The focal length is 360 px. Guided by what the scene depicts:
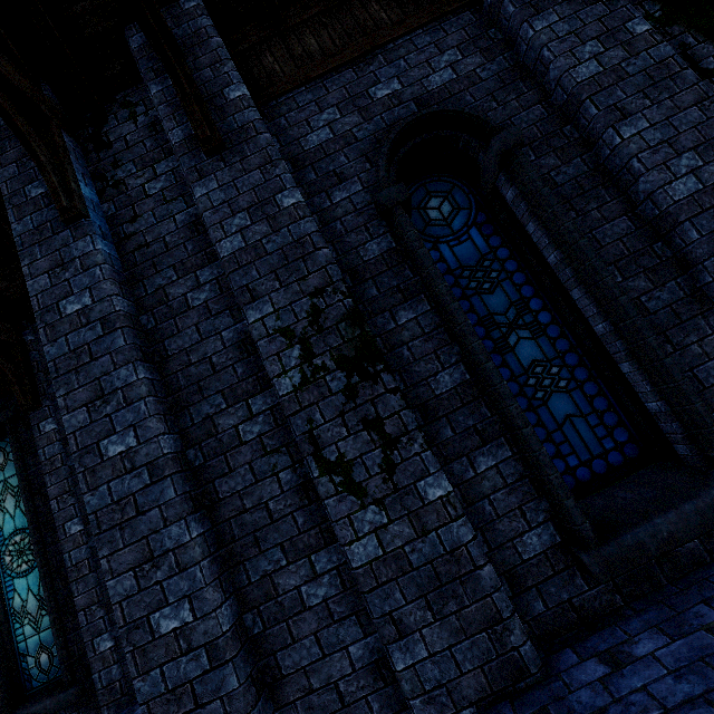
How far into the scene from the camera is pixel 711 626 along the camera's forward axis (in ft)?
7.50

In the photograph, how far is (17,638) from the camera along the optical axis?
21.3ft

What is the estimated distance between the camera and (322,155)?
3912 mm

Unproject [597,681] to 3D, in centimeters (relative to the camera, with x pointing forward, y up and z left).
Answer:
(230, -209, -155)

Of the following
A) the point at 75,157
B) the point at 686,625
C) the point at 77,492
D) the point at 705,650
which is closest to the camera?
the point at 705,650

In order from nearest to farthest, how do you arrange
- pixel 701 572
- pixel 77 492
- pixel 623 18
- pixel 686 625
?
pixel 686 625, pixel 701 572, pixel 623 18, pixel 77 492

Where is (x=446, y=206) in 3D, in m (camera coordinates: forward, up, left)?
(4.13, 1.74, -1.04)

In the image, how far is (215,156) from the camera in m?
3.70

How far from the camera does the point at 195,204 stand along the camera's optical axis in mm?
3947

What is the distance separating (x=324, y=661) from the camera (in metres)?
2.92

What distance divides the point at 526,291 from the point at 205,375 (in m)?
3.44

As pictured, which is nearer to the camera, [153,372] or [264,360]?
[264,360]

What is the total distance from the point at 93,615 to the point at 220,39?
8630 millimetres

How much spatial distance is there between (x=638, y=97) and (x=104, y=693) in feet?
34.6

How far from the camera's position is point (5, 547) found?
22.5 ft

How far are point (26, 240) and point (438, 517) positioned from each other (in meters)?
4.86

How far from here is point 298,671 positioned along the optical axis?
9.58 ft

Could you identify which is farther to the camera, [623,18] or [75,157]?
[75,157]

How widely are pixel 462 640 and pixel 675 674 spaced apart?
1.23 m

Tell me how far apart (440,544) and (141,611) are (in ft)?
8.02

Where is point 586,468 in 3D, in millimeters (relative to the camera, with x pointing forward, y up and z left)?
(3424, -1065, -2199)

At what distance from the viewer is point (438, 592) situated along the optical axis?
8.80ft

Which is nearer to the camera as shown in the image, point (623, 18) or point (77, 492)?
point (623, 18)
